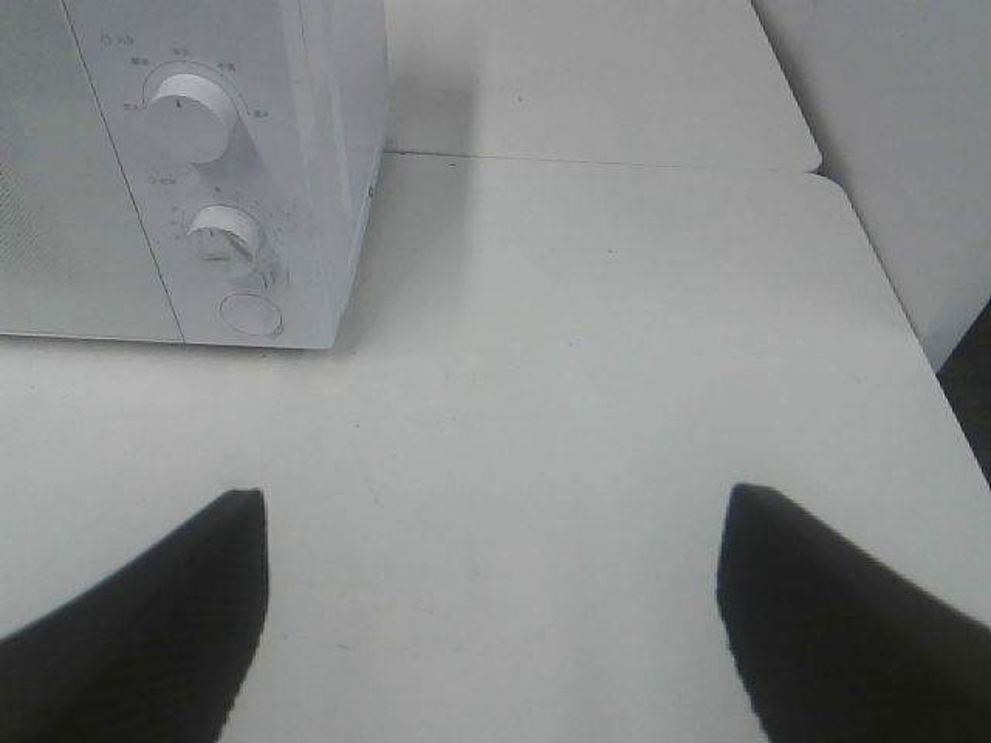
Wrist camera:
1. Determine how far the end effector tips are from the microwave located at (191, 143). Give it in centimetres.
30.2
